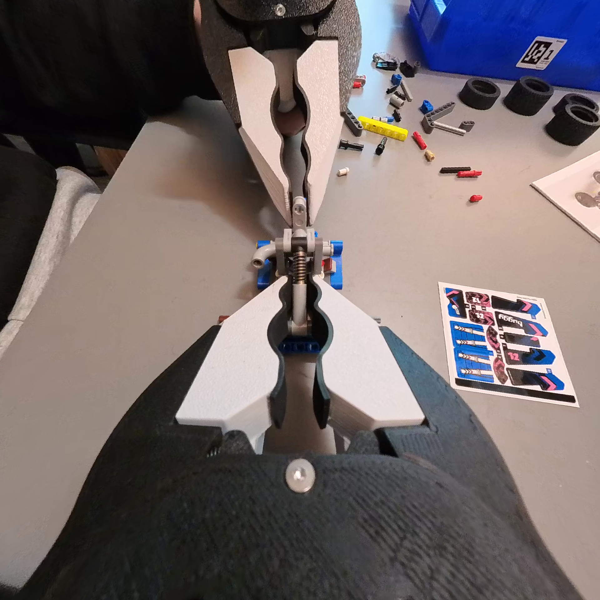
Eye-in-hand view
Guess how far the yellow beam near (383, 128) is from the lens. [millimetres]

264 mm, roughly.

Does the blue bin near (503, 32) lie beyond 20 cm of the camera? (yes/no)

Yes

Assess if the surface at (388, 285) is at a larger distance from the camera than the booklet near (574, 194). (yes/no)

No

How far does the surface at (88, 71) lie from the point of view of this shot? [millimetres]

Depth: 223 mm.

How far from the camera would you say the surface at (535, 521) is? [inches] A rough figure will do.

Maybe 5 in.

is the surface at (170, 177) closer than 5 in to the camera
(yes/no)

No

